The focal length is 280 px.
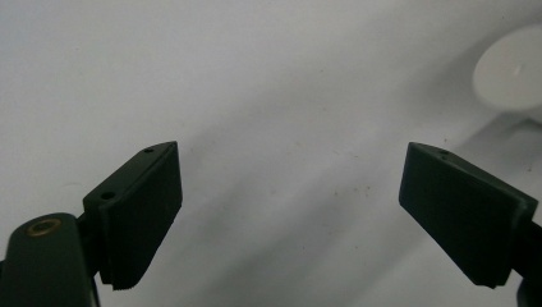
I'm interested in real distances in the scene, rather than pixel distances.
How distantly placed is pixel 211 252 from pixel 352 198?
0.067 m

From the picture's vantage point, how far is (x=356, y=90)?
0.479 feet

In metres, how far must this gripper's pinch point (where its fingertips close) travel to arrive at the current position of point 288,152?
0.022

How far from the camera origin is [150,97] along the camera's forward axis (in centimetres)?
13.9

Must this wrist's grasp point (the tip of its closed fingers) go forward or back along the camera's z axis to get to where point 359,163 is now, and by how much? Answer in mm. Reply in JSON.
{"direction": "forward", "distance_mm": 22}

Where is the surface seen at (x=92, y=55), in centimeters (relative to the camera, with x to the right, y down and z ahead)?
(-9.5, -5.2, 14.6)

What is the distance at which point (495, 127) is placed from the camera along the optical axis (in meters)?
0.143

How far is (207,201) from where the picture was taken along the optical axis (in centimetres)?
12.4

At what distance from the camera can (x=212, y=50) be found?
150 millimetres

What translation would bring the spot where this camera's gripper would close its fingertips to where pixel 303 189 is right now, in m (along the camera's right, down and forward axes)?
(0.005, 0.015, 0.016)

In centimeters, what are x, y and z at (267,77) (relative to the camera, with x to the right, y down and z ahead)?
(-0.2, -4.0, 14.6)

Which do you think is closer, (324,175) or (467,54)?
(324,175)

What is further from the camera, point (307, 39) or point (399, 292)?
point (307, 39)

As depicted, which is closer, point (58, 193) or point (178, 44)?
point (58, 193)

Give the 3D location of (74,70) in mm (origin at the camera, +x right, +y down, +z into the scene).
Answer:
(-102, -43, 142)

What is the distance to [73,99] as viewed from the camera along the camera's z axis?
0.137 meters

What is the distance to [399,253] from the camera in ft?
0.395

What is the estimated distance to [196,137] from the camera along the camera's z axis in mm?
134

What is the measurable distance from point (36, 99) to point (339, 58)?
156mm

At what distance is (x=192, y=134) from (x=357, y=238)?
9.0cm

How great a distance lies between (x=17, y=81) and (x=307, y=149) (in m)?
0.149

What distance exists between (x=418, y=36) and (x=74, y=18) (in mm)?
195

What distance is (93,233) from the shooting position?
6.6 centimetres

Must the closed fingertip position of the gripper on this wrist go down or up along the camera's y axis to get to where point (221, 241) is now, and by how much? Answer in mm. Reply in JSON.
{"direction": "down", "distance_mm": 36}

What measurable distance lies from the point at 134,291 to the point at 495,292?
5.49 inches
